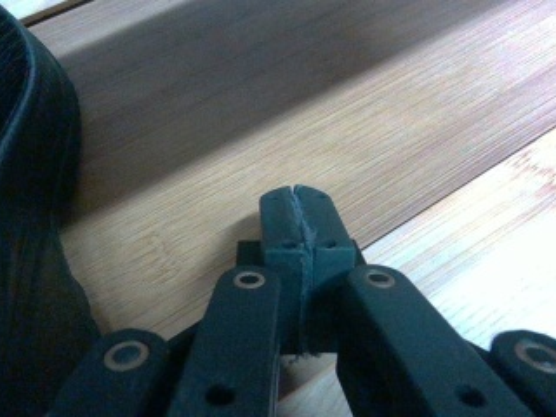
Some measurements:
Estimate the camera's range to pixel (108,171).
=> 13.8 centimeters.
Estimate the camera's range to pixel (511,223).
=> 11.7 centimeters.
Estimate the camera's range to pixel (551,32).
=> 15.6 centimeters.
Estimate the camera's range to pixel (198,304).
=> 11.0 centimeters.
